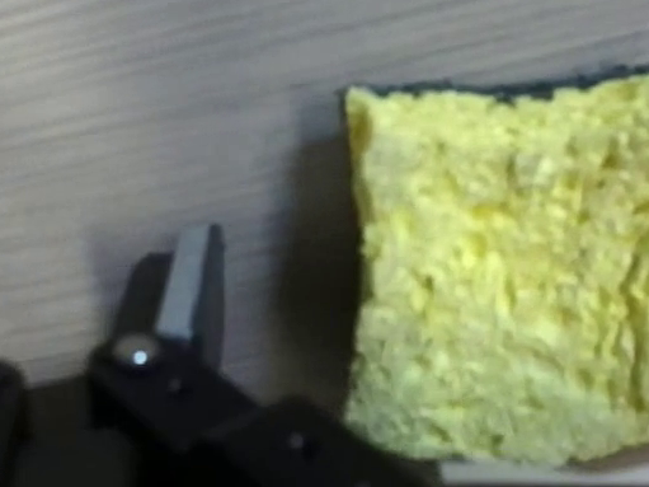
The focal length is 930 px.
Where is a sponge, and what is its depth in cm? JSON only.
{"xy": [523, 185], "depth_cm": 13.4}
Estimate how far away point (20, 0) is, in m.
0.141
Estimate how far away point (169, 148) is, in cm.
15.2
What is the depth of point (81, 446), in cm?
11.3
